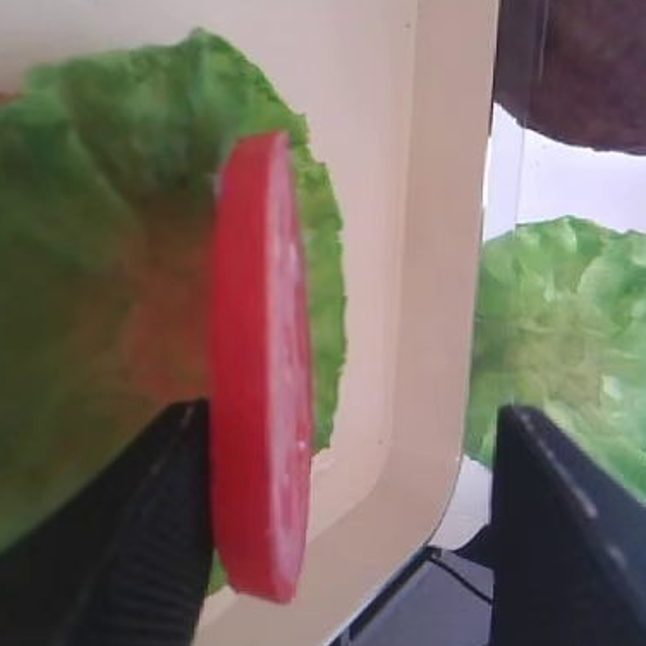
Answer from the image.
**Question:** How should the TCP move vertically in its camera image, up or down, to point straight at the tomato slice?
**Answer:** Up

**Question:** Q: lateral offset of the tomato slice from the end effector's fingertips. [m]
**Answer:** Left 0.012 metres

